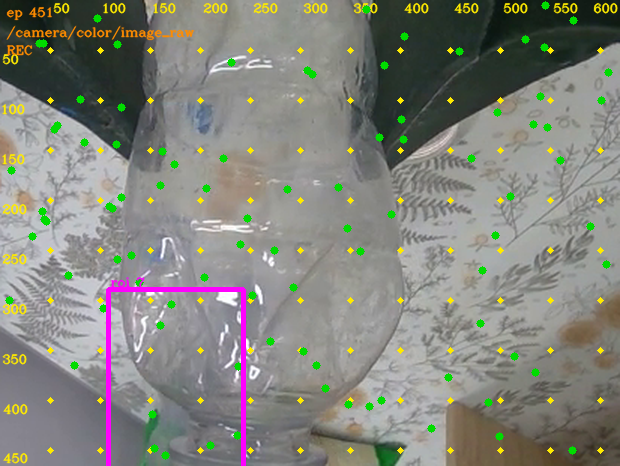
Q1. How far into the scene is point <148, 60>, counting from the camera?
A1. 11.5 cm.

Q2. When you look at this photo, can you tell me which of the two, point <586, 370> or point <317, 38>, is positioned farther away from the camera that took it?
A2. Point <586, 370>.

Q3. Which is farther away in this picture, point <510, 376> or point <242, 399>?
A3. Point <510, 376>.

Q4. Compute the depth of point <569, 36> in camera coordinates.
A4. 6.7 cm.

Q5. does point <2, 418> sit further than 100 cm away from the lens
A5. Nope.

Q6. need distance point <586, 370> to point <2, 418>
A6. 60.4 cm.

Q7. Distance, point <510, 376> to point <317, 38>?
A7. 49.5 cm.

